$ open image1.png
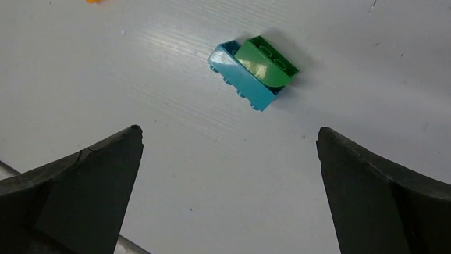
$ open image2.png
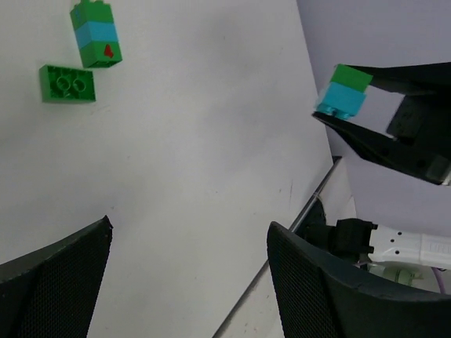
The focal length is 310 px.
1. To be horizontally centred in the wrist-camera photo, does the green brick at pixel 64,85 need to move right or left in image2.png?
right
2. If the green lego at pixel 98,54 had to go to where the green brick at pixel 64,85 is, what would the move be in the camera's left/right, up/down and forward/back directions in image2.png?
left: 0.031 m, down: 0.035 m and back: 0.008 m
